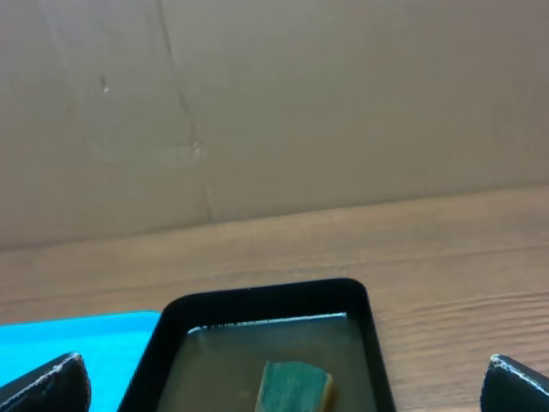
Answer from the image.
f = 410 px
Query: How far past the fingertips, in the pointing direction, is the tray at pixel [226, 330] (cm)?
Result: 24.8 cm.
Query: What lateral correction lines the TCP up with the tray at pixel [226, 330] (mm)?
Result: Left 56 mm.
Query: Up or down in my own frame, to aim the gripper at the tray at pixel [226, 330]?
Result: Down.
